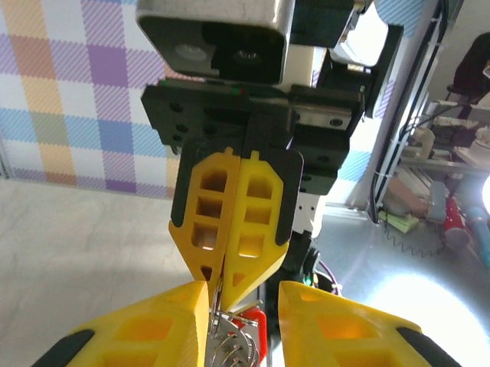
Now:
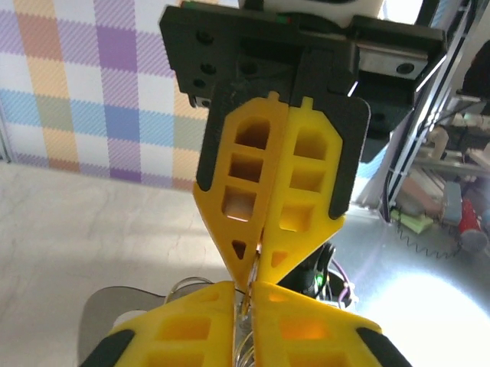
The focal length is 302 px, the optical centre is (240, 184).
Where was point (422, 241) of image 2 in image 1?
[408, 241]
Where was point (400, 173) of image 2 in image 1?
[385, 175]
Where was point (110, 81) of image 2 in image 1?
[103, 97]
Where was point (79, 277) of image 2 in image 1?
[78, 289]
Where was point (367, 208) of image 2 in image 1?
[355, 209]
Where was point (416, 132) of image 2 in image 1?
[398, 136]
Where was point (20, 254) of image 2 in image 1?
[21, 268]
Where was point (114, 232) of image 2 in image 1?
[111, 243]
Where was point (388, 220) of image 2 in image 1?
[376, 221]
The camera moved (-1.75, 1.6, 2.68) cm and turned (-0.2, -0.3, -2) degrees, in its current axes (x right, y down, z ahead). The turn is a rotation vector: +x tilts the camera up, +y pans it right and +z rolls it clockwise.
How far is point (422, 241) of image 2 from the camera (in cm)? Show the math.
Match in image 1: (408, 241)
Lens distortion: small
Corrected for the turn = (408, 241) rotated by (0.2, 0.3, 2) degrees = (408, 246)
Disparity in x = 408 - 422 = -14 px
Pixels from centre = 408 - 240 = 168 px
Depth = (focal length * move right - pixels from centre * move ahead) / disparity = (302 * (-1.75) - 168 * 2.68) / (-14) = (-528.5 - 450.24) / (-14) = -978.74 / (-14) = 69.9 cm
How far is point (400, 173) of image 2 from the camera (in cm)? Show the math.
Match in image 1: (385, 175)
Lens distortion: small
Corrected for the turn = (385, 175) rotated by (0.2, 0.3, 2) degrees = (387, 179)
Disparity in x = 387 - 400 = -13 px
Pixels from centre = 387 - 240 = 147 px
Depth = (focal length * move right - pixels from centre * move ahead) / disparity = (302 * (-1.75) - 147 * 2.68) / (-13) = (-528.5 - 393.96) / (-13) = -922.46 / (-13) = 71.0 cm
